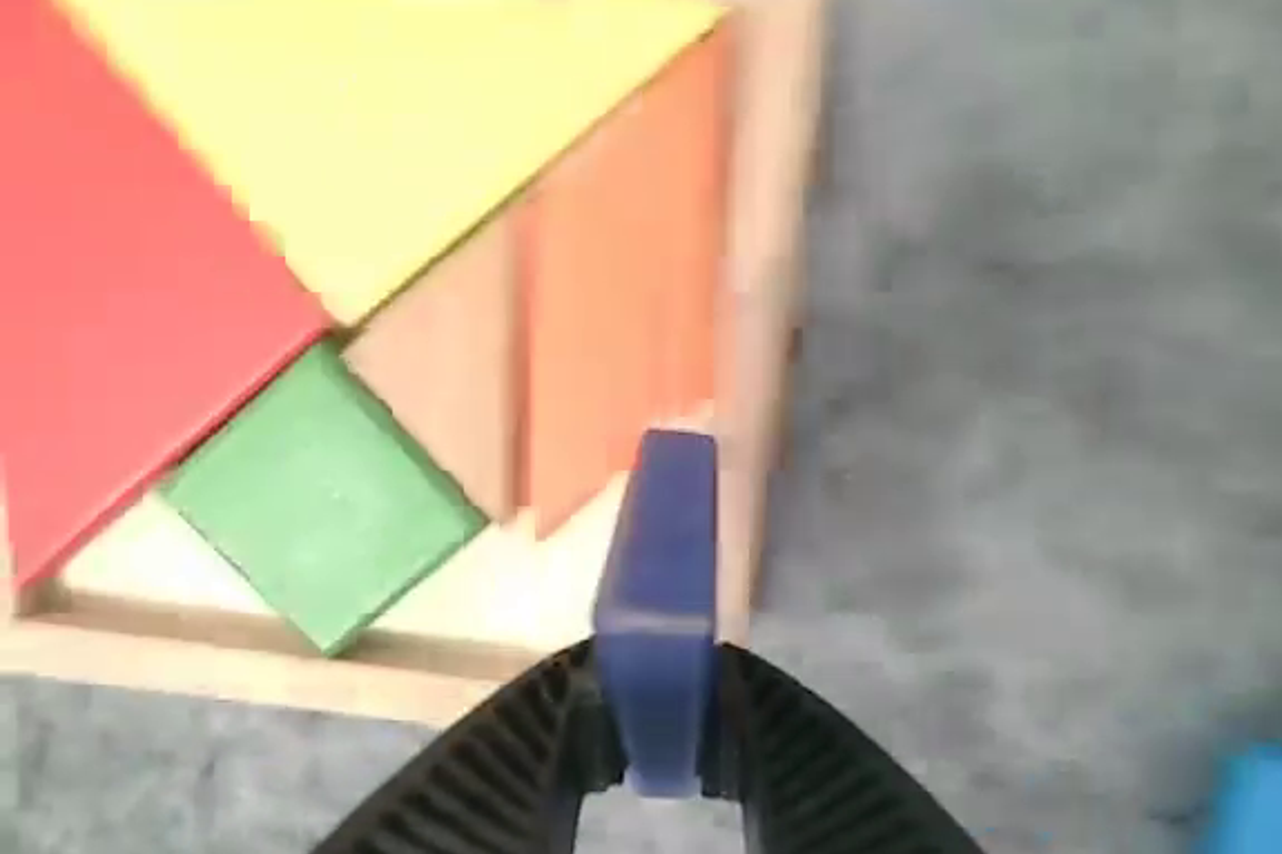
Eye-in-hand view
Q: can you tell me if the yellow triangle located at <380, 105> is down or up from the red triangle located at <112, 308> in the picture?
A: up
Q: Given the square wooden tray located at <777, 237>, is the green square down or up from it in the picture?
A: down
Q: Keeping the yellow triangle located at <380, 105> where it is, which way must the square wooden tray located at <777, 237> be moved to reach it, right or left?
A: left
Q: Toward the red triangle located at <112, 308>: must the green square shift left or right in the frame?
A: left
